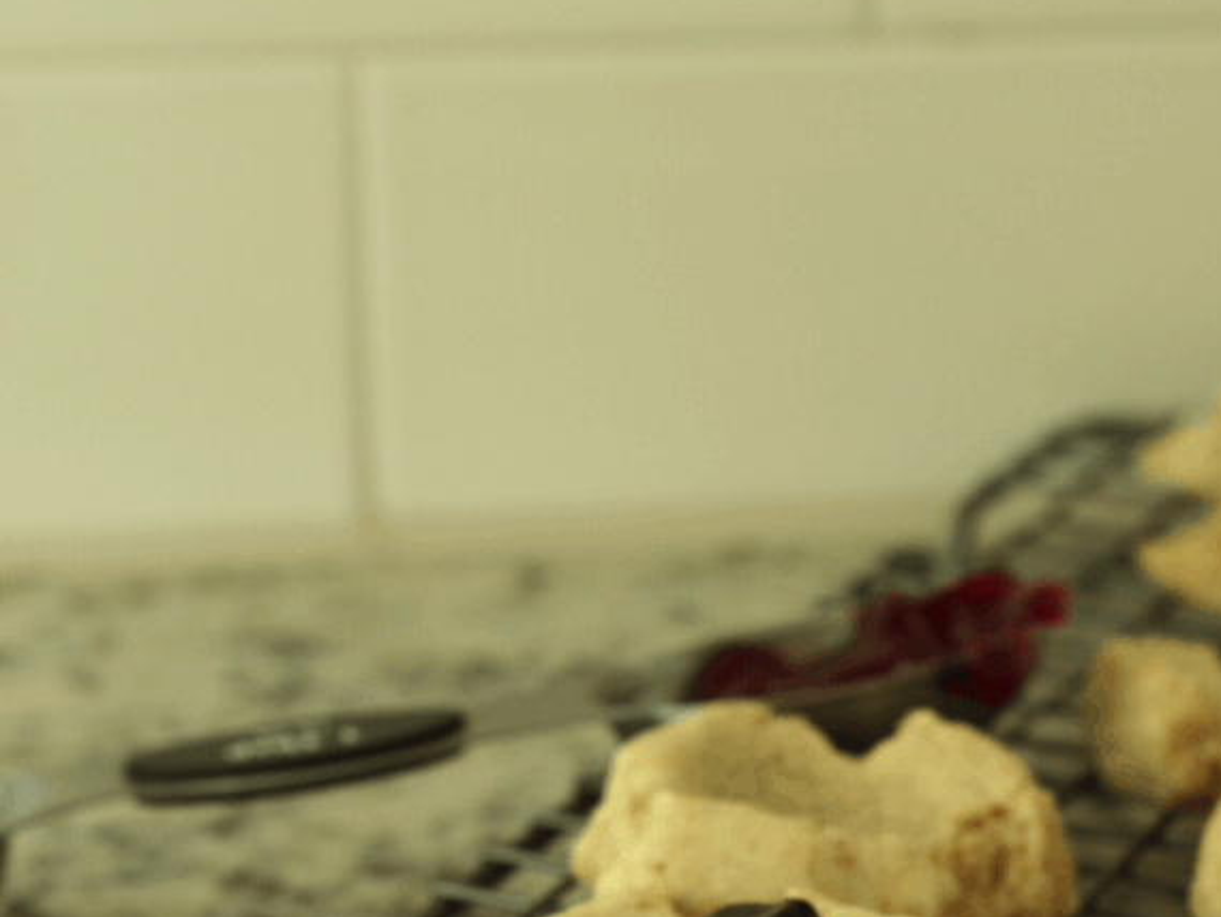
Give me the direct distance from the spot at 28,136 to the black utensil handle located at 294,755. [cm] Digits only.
16.5
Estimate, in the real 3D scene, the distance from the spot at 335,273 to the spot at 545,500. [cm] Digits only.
5.2
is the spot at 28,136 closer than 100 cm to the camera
yes
